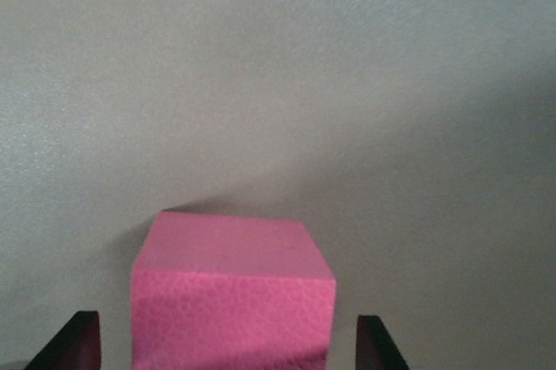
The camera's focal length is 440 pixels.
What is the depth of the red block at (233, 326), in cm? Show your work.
Physical size ≈ 5.9 cm
Edge pixels: (131, 324), (330, 329)
Apparent size = √((330 - 131)² + (329 - 324)²) = 199 px
Distance = focal length × physical size / apparent size = 440 × 5.9 / 199 = 13.0 cm
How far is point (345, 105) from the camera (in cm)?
17.7
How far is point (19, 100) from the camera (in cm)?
16.7
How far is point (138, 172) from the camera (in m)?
0.176
